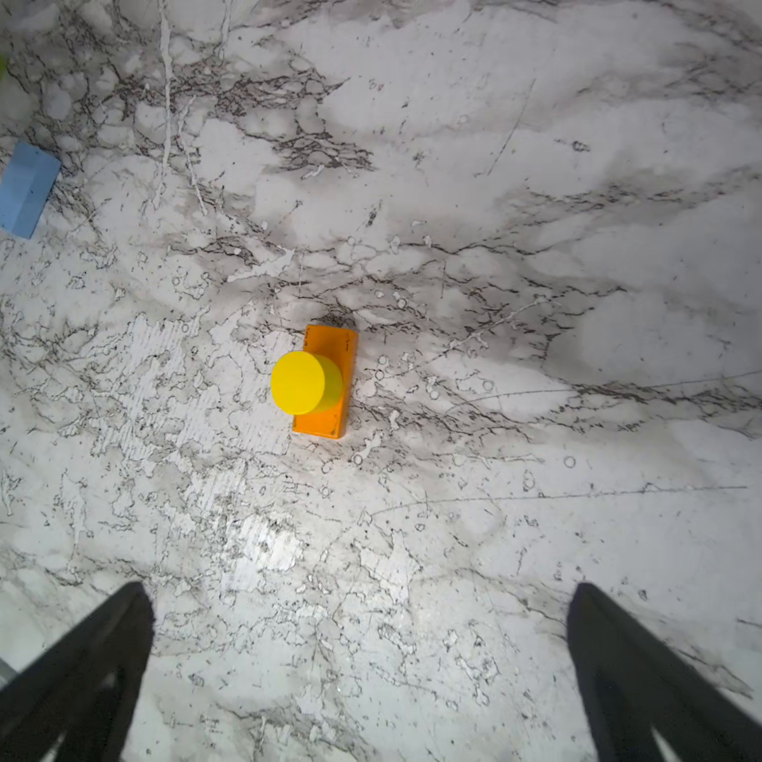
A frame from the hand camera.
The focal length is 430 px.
On screen, relative to the yellow cylinder, is the light blue block at <23, 189> up or down?
1) up
2) down
1
Okay, so there's the light blue block at <23, 189>. Is the yellow cylinder closer to the camera than that, or farther?
1) closer
2) farther
1
When the yellow cylinder is moved to the light blue block at <23, 189>, does it go right or left in the photo?
1) left
2) right
1
